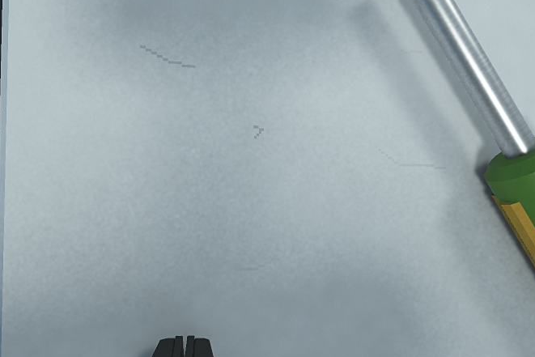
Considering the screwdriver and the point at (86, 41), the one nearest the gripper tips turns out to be the point at (86, 41).
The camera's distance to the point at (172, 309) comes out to 4.2 inches.
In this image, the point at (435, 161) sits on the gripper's right.
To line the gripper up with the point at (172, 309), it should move 0.1 inches to the left and 0.3 inches up.
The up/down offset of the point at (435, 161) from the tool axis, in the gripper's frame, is 1.4 inches up.
